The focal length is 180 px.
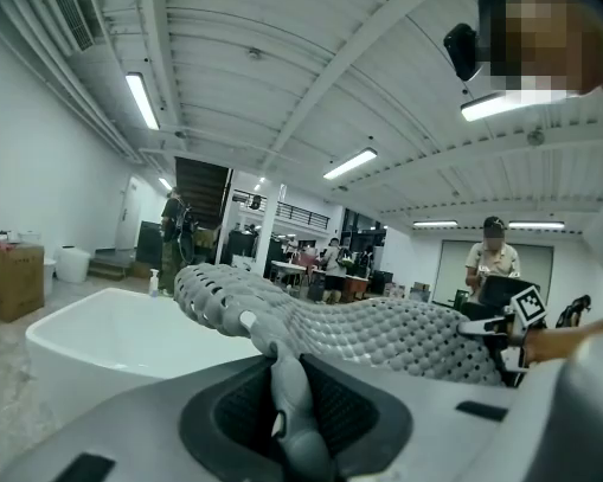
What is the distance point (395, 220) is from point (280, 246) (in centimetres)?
359.3

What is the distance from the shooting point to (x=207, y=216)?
179.43 inches

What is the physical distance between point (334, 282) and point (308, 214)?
9.070 feet

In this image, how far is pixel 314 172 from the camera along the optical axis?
12.654ft

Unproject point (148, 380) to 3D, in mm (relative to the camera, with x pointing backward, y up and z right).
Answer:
(-307, -388, -433)

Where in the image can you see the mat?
(369, 331)

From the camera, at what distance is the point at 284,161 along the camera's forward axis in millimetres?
3608

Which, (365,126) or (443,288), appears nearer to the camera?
(365,126)

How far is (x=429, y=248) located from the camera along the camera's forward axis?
519.6 cm

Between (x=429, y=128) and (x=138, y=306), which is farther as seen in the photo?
(x=429, y=128)

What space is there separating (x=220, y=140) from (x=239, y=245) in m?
2.14

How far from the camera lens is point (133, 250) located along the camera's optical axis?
12.537 ft

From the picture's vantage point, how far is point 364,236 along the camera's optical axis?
584.0cm

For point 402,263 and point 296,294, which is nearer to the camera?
point 296,294

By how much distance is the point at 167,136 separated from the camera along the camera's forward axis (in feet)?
9.01

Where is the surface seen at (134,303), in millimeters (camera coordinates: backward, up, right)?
(-712, -325, -928)

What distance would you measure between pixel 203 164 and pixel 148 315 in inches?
156.09

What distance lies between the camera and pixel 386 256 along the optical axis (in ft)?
19.98
